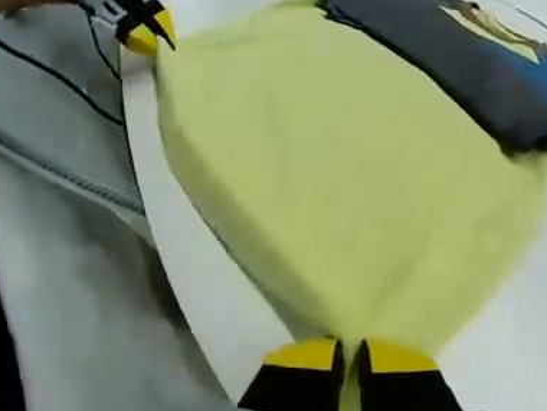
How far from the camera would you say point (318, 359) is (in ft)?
0.301

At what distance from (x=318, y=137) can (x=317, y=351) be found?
133 mm

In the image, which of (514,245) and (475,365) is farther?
(514,245)

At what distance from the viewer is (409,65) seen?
22.4 centimetres

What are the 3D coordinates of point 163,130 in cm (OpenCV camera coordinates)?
(-8.9, -5.7, 22.6)

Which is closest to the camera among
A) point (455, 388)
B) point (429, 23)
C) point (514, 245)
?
point (455, 388)

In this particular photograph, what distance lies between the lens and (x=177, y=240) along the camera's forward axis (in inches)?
6.72

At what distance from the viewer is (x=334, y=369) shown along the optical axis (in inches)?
3.44

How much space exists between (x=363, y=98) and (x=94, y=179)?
19.8 centimetres

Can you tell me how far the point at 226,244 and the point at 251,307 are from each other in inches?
1.50

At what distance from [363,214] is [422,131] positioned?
8.0cm

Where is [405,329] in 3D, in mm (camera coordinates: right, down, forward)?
(54, 55, 115)

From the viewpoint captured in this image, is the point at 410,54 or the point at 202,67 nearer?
the point at 410,54

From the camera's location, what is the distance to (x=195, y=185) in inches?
7.36

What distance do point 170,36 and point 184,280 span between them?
264mm

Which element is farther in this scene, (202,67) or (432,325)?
(202,67)

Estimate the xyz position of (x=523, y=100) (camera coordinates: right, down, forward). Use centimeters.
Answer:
(20.3, -9.0, 17.9)

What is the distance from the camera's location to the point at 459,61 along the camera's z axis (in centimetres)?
21.6

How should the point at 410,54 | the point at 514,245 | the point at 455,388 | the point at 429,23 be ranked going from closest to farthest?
the point at 455,388, the point at 514,245, the point at 410,54, the point at 429,23

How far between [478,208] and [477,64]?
165 millimetres

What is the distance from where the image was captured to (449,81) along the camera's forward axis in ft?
0.664

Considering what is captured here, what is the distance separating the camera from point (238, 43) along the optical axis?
11.02 inches

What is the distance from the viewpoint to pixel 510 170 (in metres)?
0.153
